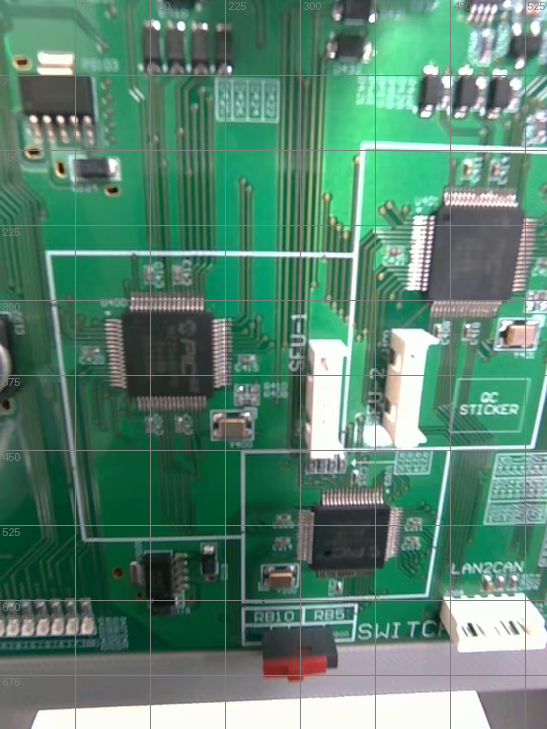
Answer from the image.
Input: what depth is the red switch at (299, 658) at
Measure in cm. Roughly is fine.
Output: It's about 6 centimetres away.
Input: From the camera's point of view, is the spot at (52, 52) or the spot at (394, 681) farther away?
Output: The spot at (394, 681), it's more distant.
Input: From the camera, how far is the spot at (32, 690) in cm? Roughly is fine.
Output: Close to 7 centimetres.
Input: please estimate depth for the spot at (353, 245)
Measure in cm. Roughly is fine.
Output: 5 centimetres, roughly.
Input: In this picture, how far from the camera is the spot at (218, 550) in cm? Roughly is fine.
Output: I'd estimate 6 centimetres.
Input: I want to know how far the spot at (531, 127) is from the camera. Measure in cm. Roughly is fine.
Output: Roughly 5 centimetres.
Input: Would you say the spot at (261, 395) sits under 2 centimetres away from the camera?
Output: Nope
